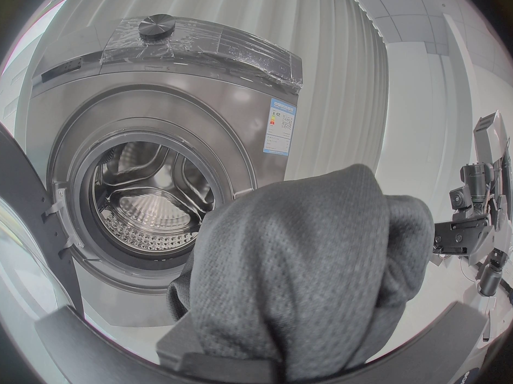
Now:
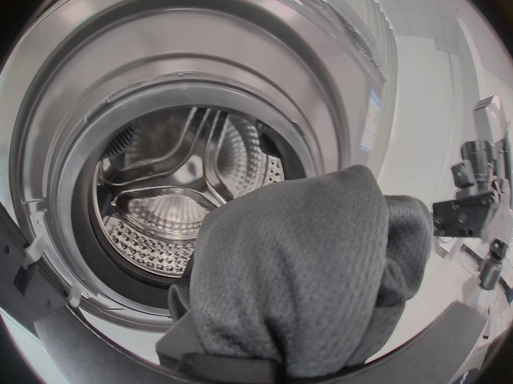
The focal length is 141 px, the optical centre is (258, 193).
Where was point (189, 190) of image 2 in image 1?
[164, 192]
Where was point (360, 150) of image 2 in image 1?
[264, 153]
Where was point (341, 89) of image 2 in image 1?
[224, 111]
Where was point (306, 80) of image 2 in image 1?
[190, 114]
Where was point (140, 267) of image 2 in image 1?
[115, 236]
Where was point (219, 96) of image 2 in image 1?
[139, 136]
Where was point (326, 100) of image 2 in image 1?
[209, 123]
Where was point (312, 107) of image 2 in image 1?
[199, 129]
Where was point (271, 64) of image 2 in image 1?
[165, 113]
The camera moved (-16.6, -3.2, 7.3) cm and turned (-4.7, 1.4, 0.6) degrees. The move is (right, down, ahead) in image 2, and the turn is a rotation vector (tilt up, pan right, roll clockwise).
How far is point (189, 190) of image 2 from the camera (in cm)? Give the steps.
Match in image 1: (164, 192)
Lens distortion: too large to triangulate
Estimated depth ~ 39.3 cm
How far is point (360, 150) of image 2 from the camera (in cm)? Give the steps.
Match in image 1: (264, 153)
Lens distortion: too large to triangulate
Estimated depth ~ 20.3 cm
